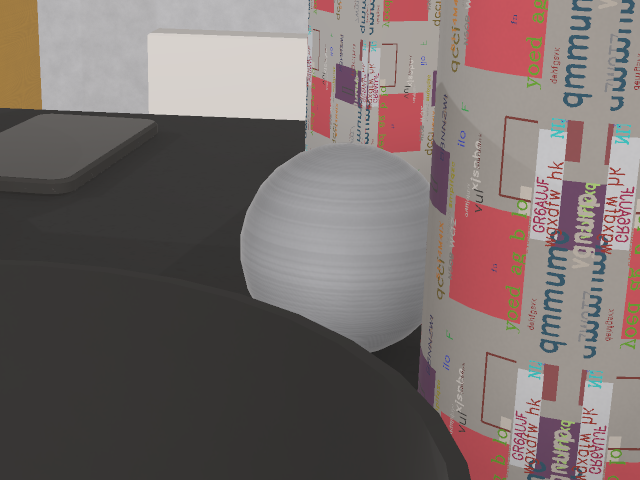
### The ball at pixel x=341, y=242 — depth? Answer in a sentence.
The depth at the ball at pixel x=341, y=242 is 12.4 inches.

### Is pixel x=427, y=132 located more distant from the camera compared to pixel x=614, y=260?
yep

### Report the depth value at pixel x=503, y=371. Answer in a sentence.
Pixel x=503, y=371 is at a depth of 9.7 inches.

### camera to pixel x=610, y=225 distance pls
Answer in a sentence.
Pixel x=610, y=225 lies at roughly 9.0 inches from the camera.

### Estimate the distance between the camera and pixel x=237, y=442. Answer in a sentence.
Measured from the camera, pixel x=237, y=442 is 8.2 inches away.

### Can you see whether pixel x=169, y=8 or pixel x=555, y=473 is farther from the camera? Answer in a sentence.
Of pixel x=169, y=8 and pixel x=555, y=473, the one farther from the camera is pixel x=169, y=8.

